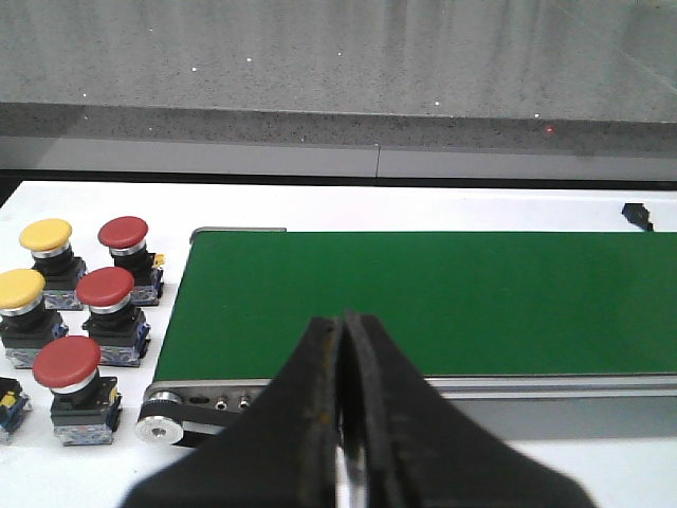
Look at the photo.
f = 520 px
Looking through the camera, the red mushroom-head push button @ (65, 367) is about 31.4 centimeters away.
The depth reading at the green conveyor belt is 37.7 centimeters.
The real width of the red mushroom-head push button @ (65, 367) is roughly 3.6 centimeters.
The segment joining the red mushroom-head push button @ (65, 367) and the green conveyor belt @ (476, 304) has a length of 27.3 centimeters.
